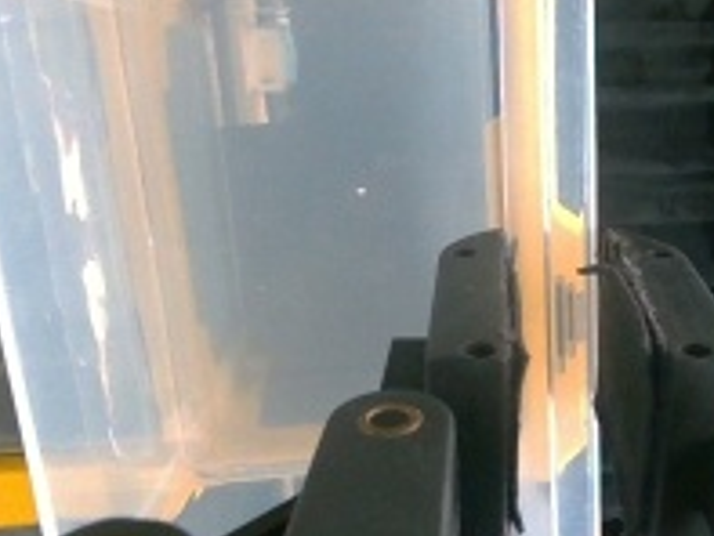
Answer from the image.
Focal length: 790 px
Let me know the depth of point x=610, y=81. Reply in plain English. Roughly 2.12 m from the viewpoint.
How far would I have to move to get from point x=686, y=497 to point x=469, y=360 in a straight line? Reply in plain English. Roughly 0.03 m.
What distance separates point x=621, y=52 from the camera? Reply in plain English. Somewhere near 2.10 m.
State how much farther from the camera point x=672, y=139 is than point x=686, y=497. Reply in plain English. Depth difference is 2.05 m.
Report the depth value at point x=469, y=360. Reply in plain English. Somewhere near 0.08 m.
